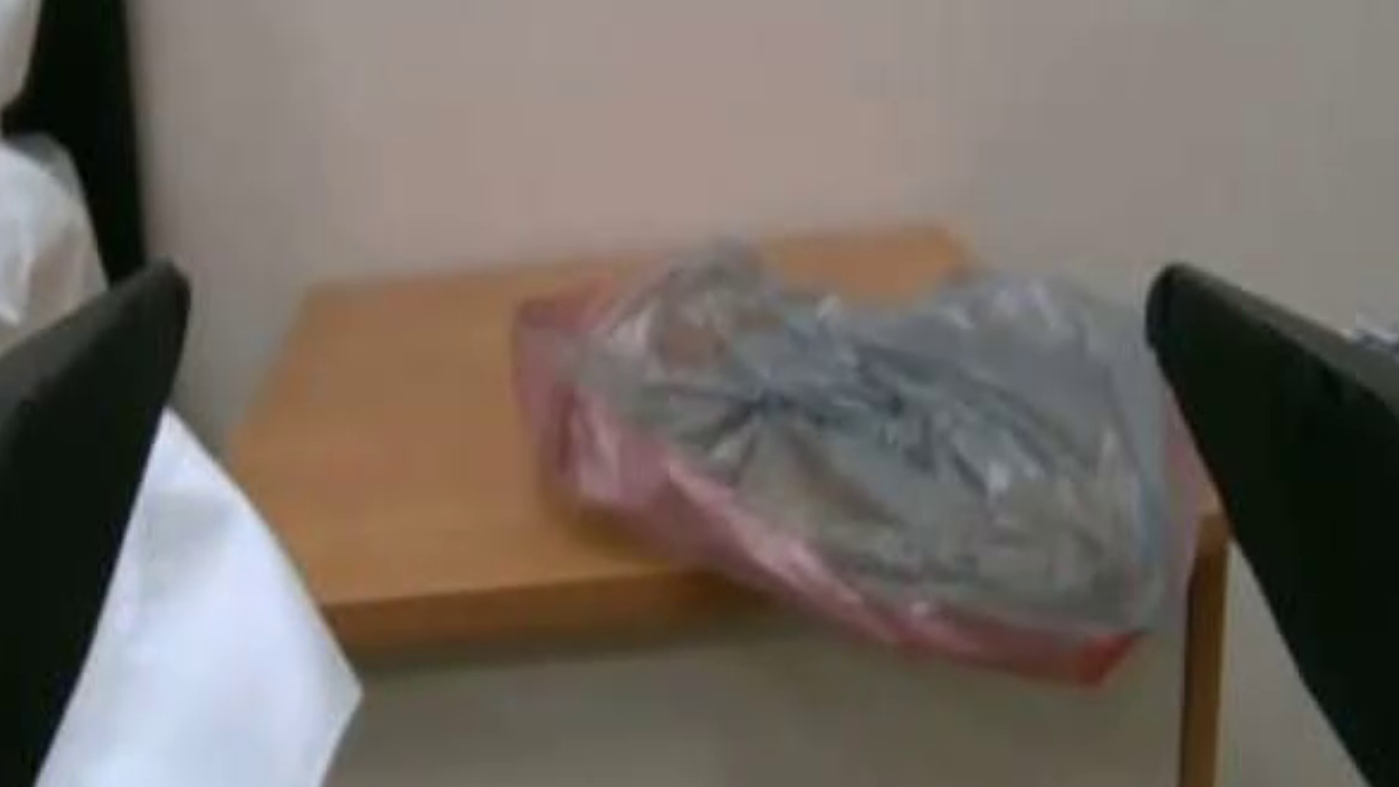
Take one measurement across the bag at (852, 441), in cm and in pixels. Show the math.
Physical size: about 23.1 cm
Opposite edges: (515, 378), (1192, 505)
Size in pixels = sqrt((1192 - 515)^2 + (505 - 378)^2) = 689 px
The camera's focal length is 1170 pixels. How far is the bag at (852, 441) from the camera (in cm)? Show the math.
Distance = focal length * physical size / size in pixels = 1170 * 23.1 / 689 = 39.2 cm
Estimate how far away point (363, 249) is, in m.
0.719
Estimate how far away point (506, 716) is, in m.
0.411
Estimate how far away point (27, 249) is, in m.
0.482
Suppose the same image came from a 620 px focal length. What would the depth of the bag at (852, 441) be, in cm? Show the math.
Distance = focal length * physical size / size in pixels = 620 * 23.1 / 689 = 20.8 cm
